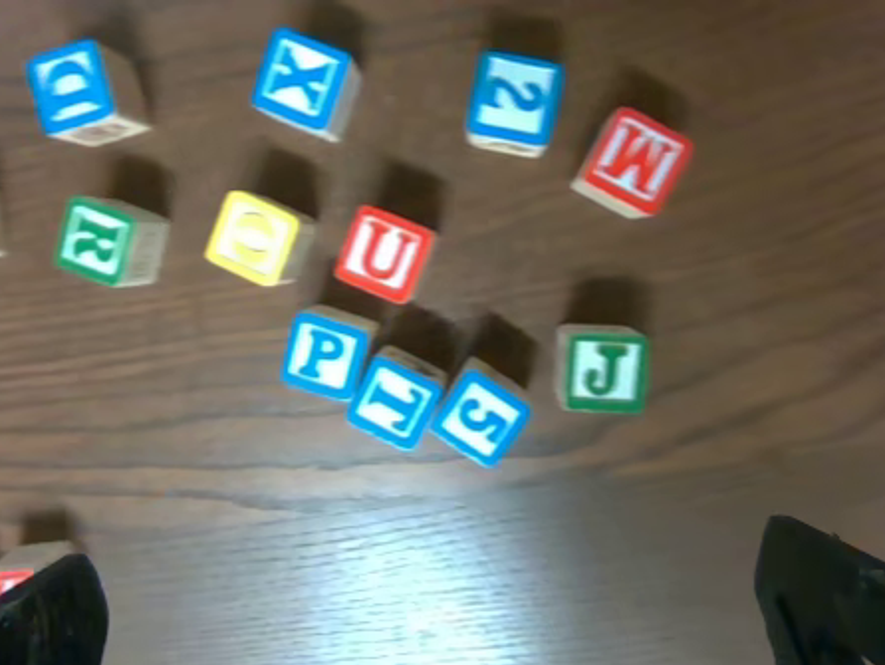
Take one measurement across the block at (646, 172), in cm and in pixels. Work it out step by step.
Actual span ≈ 3.2 cm
Opposite edges: (596, 145), (674, 188)
Apparent span = √((674 − 596)² + (188 − 145)²) = 89 px
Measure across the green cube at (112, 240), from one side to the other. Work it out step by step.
Actual span ≈ 3.3 cm
Opposite edges: (101, 282), (122, 203)
Apparent span = √((122 − 101)² + (282 − 203)²) = 82 px
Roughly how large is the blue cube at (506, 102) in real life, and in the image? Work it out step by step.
Actual span ≈ 3.1 cm
Opposite edges: (473, 96), (556, 113)
Apparent span = √((556 − 473)² + (113 − 96)²) = 85 px
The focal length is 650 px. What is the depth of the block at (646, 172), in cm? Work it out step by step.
Depth = focal length × actual span / apparent span = 650 × 3.2 / 89 = 23.4 cm
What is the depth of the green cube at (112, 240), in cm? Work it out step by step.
Depth = focal length × actual span / apparent span = 650 × 3.3 / 82 = 26.2 cm
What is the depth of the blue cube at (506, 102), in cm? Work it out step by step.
Depth = focal length × actual span / apparent span = 650 × 3.1 / 85 = 23.7 cm
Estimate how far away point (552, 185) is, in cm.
26.5
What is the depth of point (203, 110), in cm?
27.6
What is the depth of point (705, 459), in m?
0.276
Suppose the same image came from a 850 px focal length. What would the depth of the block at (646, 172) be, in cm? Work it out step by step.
Depth = focal length × actual span / apparent span = 850 × 3.2 / 89 = 30.6 cm
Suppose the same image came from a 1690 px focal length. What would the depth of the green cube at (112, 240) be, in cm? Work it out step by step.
Depth = focal length × actual span / apparent span = 1690 × 3.3 / 82 = 68.0 cm
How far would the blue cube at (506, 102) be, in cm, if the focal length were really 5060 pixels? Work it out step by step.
Depth = focal length × actual span / apparent span = 5060 × 3.1 / 85 = 184.5 cm
